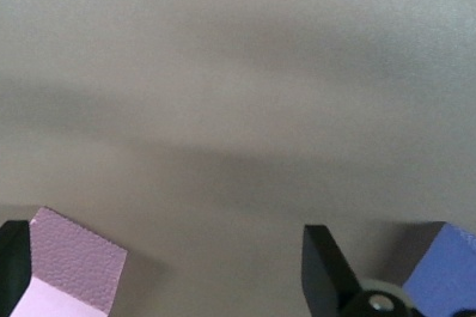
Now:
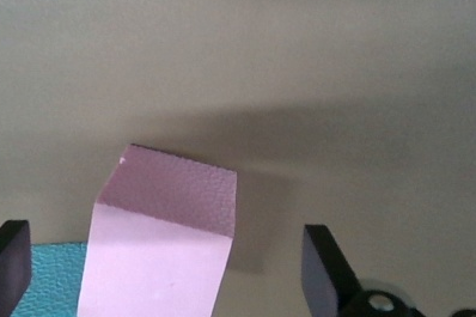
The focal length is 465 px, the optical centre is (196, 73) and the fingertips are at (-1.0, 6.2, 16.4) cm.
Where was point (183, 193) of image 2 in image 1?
[78, 264]
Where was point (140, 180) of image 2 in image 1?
[45, 243]
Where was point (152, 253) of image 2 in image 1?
[37, 313]
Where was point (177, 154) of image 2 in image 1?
[81, 225]
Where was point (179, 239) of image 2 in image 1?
[64, 306]
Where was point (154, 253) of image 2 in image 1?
[39, 313]
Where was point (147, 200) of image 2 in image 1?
[46, 265]
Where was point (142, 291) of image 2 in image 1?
out of view
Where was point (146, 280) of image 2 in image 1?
out of view
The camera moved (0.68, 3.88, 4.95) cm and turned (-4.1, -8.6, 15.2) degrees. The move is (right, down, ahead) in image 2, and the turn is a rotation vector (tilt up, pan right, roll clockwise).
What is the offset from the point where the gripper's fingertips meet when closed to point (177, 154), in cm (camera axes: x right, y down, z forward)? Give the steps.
In image 1: (81, 225)
Lens distortion: small
With the camera's turn undone = (81, 225) rotated by (4.1, 8.6, -15.2) degrees = (191, 201)
Disparity in y = 201 − 154 = 47 px
Pixels from centre = 201 − 73 = 128 px
Depth = (focal length × move down − pixels from centre × move ahead) / disparity = (465 × 3.88 − 128 × 4.95) / 47 = (1804.2 − 633.6) / 47 = 1170.6 / 47 = 24.9 cm
Right of the camera = (x − centre x) × depth / focal length = (177 − 196) × 24.9 / 465 = -1.0 cm
Down from the camera = (y − centre y) × depth / focal length = (154 − 73) × 24.9 / 465 = 4.3 cm
From the fingertips = (right, down, depth) − fingertips = (-1.0, 4.3, 24.9) − (-1.0, 6.2, 16.4) = (0.0, -1.9, 8.5) cm
Is that point where the fingertips would close? no
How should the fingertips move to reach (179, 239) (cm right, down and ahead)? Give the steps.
In image 1: (64, 306)
Lens distortion: small
With the camera's turn undone = (64, 306) rotated by (4.1, 8.6, -15.2) degrees = (196, 278)
Disparity in y = 278 − 239 = 39 px
Pixels from centre = 278 − 73 = 205 px
Depth = (focal length × move down − pixels from centre × move ahead) / disparity = (465 × 3.88 − 205 × 4.95) / 39 = (1804.2 − 1014.75) / 39 = 789.45 / 39 = 20.2 cm
Right of the camera = (x − centre x) × depth / focal length = (179 − 196) × 20.2 / 465 = -0.7 cm
Down from the camera = (y − centre y) × depth / focal length = (239 − 73) × 20.2 / 465 = 7.2 cm
From the fingertips = (right, down, depth) − fingertips = (-0.7, 7.2, 20.2) − (-1.0, 6.2, 16.4) = (0.3, 1.0, 3.8) cm
Is that point where the fingertips would close? no
